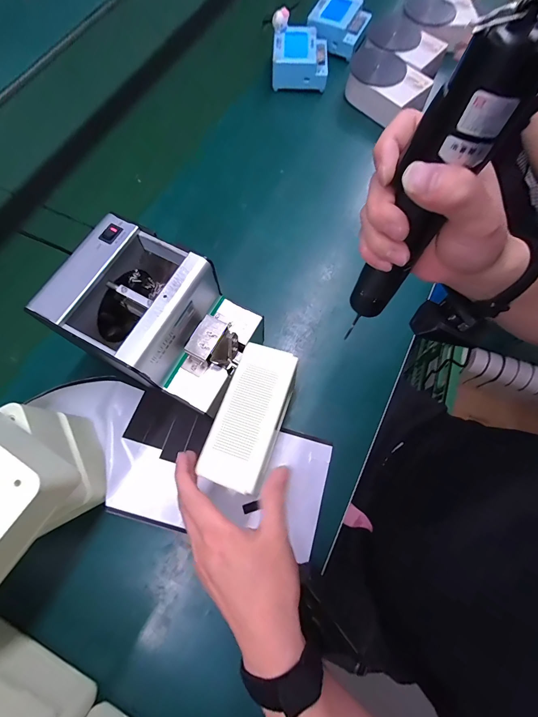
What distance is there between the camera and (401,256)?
0.728 ft

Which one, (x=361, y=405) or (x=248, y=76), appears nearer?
(x=361, y=405)

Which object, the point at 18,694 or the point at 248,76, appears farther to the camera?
the point at 248,76

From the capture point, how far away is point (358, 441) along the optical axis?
1.421 ft

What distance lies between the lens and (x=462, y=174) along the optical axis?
167 mm

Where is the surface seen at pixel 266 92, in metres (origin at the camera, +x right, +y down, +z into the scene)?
(-0.004, -0.489, 0.589)

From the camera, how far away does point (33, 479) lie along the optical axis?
0.732 feet

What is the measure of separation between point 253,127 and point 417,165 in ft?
1.63

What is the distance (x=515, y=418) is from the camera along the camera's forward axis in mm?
1087

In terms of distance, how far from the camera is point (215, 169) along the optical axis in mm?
549

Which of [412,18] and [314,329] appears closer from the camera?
[314,329]

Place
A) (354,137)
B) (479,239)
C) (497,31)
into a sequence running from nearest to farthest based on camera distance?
(497,31)
(479,239)
(354,137)

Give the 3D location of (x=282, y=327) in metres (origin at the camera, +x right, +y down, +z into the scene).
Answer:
(0.019, -0.043, 0.442)

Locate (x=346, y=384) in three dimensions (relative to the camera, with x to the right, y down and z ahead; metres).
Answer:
(0.108, 0.036, 0.444)

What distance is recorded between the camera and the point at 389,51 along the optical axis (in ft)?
1.83

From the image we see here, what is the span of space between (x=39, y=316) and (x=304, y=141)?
509 mm

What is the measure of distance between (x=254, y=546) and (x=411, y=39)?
836 millimetres

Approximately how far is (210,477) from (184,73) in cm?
80.4

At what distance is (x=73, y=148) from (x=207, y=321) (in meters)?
0.52

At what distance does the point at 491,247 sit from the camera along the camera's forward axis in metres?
0.20

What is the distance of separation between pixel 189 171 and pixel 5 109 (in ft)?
1.24

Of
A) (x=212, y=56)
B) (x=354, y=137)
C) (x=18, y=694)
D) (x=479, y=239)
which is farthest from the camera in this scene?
(x=212, y=56)

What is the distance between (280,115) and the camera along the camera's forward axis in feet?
1.86
